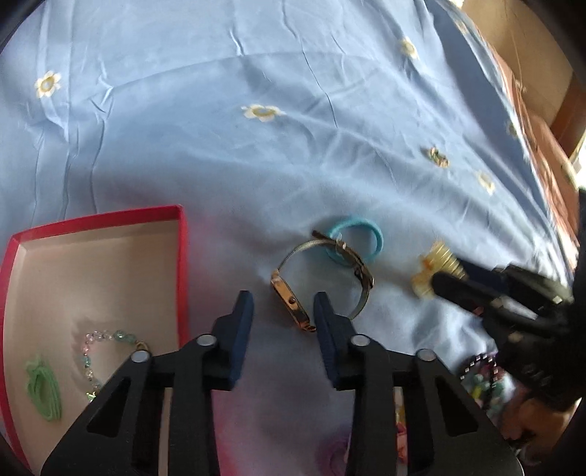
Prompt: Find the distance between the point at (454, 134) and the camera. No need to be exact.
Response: 29 centimetres

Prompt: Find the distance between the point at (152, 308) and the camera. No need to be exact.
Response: 12 centimetres

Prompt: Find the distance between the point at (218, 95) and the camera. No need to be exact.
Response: 23 centimetres

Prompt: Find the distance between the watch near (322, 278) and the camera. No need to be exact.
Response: 14 centimetres

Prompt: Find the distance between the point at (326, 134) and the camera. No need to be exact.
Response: 20 centimetres

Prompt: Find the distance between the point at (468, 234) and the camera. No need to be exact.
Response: 16 centimetres

